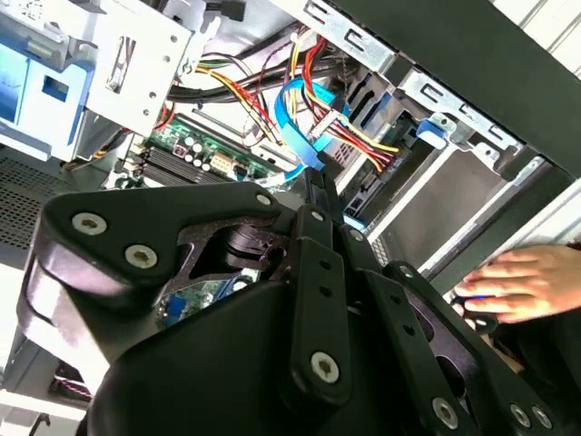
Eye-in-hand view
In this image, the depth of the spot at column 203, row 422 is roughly 0.05 metres.
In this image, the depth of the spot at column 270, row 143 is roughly 0.37 metres.
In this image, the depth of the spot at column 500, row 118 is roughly 0.18 metres.
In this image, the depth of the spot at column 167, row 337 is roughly 0.06 metres.
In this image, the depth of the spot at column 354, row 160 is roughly 0.23 metres.
